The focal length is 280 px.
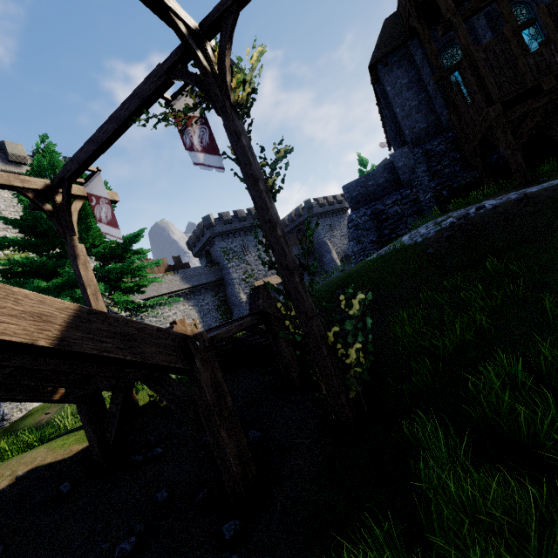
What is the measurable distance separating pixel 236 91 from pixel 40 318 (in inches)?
194

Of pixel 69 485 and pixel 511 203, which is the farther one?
pixel 511 203

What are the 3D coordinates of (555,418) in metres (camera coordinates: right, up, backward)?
(3.32, -1.67, -3.34)

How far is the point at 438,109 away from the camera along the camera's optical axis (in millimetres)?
16062

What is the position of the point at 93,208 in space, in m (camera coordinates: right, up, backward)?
(-5.27, 2.00, -7.94)

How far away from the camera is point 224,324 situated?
7.17 metres

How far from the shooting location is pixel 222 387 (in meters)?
4.28

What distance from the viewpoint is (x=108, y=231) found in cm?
778

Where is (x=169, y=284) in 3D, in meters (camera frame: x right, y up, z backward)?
(-13.89, -0.72, -35.41)

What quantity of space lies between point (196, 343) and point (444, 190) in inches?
653

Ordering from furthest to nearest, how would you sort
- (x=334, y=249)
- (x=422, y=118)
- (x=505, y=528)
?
(x=334, y=249)
(x=422, y=118)
(x=505, y=528)

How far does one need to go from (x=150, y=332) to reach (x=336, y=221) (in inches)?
2120

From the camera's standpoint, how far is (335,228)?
53.9 m

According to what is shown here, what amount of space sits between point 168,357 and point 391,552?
3.23 metres

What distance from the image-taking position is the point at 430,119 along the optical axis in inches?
655

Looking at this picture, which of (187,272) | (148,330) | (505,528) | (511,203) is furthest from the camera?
(187,272)

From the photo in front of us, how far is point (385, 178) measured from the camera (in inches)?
680

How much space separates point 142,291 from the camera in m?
13.1

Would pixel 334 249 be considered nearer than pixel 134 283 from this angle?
No

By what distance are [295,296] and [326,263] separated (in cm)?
4755

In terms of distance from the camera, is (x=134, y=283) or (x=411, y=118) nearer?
(x=134, y=283)

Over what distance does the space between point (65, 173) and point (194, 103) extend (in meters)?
4.37

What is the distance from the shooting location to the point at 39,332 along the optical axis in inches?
106
